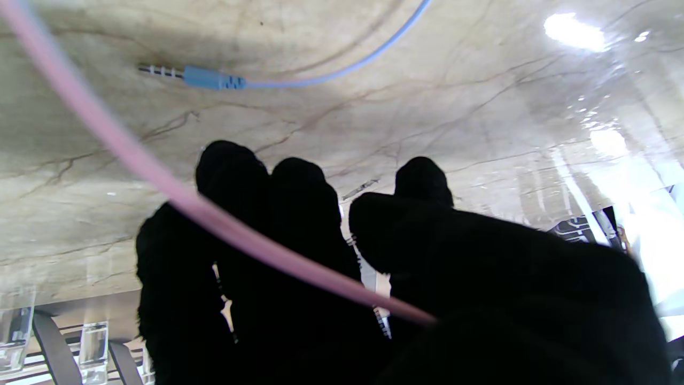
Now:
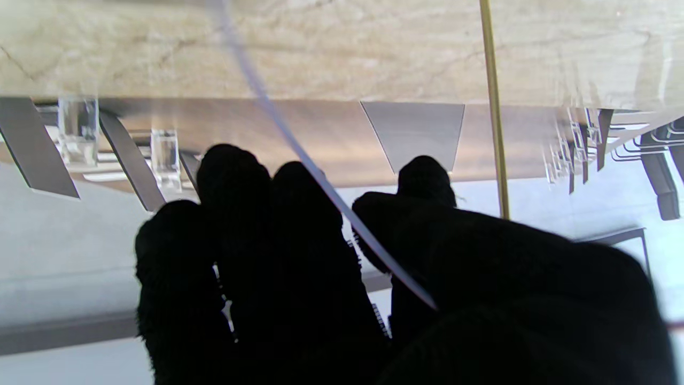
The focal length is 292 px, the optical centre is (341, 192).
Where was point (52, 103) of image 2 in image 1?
out of view
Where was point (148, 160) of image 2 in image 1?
[76, 356]
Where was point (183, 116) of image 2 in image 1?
[116, 305]
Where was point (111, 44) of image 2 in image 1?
[50, 285]
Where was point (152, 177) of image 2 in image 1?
[77, 374]
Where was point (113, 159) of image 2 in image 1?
[40, 361]
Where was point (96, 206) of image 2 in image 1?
out of view
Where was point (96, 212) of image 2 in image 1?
out of view
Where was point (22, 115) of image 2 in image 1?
out of view
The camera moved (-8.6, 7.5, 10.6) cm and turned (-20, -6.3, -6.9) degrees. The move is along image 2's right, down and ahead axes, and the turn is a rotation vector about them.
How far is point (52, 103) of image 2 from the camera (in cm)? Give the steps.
Match in image 1: out of view, so can't triangulate
Depth by eye ≈ 37.6 cm
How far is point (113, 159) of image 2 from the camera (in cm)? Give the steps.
Match in image 1: (40, 361)
Lens distortion: too large to triangulate
Depth by eye ≈ 39.1 cm
